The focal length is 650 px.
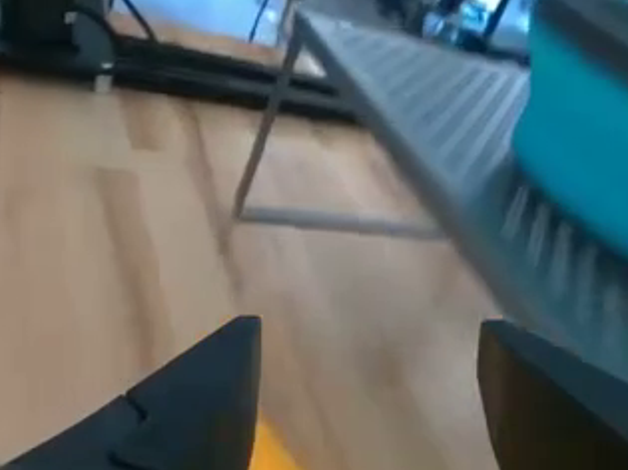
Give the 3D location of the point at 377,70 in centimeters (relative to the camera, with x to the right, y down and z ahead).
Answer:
(3.6, -9.1, 35.7)

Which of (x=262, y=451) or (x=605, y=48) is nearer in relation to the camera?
(x=605, y=48)

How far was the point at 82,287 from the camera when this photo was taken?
0.365 metres

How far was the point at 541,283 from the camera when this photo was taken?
229mm

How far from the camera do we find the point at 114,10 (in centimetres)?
65.1

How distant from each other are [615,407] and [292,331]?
33.1 cm

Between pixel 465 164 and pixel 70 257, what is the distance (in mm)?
233

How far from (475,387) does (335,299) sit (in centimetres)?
10.7

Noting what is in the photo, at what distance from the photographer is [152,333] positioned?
0.357 metres

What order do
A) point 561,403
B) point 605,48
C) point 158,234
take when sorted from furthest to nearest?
point 158,234, point 605,48, point 561,403

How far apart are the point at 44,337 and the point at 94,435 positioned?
290mm

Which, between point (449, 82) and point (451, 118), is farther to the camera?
point (449, 82)

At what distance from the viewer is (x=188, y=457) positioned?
6.6 centimetres

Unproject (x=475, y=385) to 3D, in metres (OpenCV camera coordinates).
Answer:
(0.105, 0.098, 0.420)

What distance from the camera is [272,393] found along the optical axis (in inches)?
13.89

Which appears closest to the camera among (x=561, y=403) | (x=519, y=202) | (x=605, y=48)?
(x=561, y=403)

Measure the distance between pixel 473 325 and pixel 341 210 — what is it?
144mm

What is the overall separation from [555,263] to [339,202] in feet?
1.019

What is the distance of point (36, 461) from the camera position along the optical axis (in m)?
0.061

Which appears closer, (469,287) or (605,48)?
(605,48)

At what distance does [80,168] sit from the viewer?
0.454 meters

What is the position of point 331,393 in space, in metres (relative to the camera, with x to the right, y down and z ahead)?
(0.010, 0.090, 0.368)

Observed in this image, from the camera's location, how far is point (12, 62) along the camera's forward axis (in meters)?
0.516
